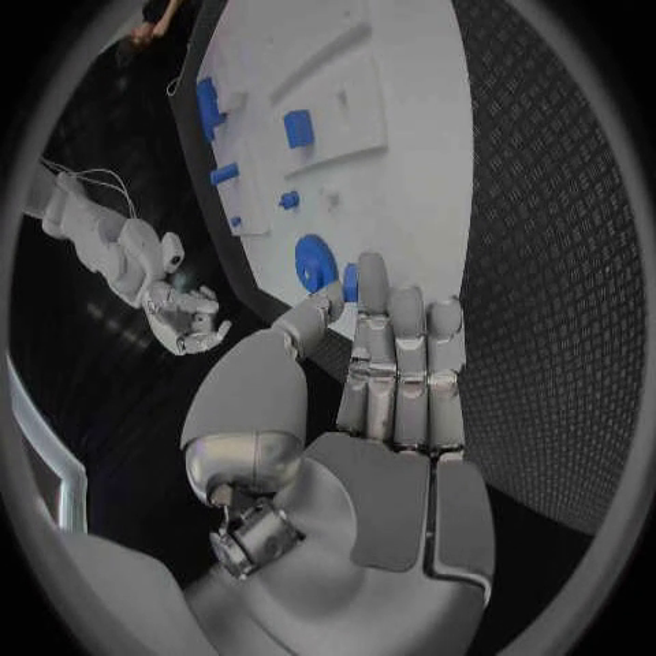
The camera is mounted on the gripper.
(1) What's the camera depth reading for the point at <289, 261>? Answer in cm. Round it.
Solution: 25
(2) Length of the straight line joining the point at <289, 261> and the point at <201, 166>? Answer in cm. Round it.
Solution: 38
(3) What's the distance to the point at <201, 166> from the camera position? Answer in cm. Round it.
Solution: 33
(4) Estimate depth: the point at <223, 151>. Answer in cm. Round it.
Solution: 22
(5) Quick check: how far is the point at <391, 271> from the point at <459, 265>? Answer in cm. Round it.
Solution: 5
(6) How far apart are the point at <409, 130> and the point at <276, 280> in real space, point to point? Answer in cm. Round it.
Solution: 27
